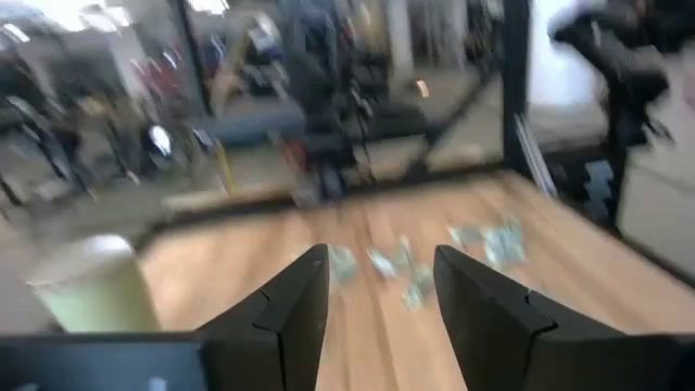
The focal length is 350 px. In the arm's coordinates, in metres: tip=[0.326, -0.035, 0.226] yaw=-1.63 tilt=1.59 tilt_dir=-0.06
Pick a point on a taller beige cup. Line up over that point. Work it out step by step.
Taller beige cup: pixel (88, 284)
Spot straight below the gripper: below the picture
Gap right in the picture ≈ -0.293 m
Gap up in the picture ≈ 0.206 m
Picture right, in the arm's axes = (cos(yaw), sin(yaw)) = (cos(-1.63), sin(-1.63)) = (-0.059, -0.998)
Picture up, in the arm's axes = (-sin(yaw), cos(yaw)) = (0.998, -0.059)
Move = gap right × picture right + gap up × picture up = -0.293 × (-0.059, -0.998) + 0.206 × (0.998, -0.059) = (0.223, 0.280) m
New position = tip + move = (0.326, -0.035) + (0.223, 0.280) = (0.549, 0.245) m
Distance to move = √(0.223² + 0.280²) = 0.358 m
Lined up before moving (within 0.02 m)? 0.358 ≥ 0.02, so no
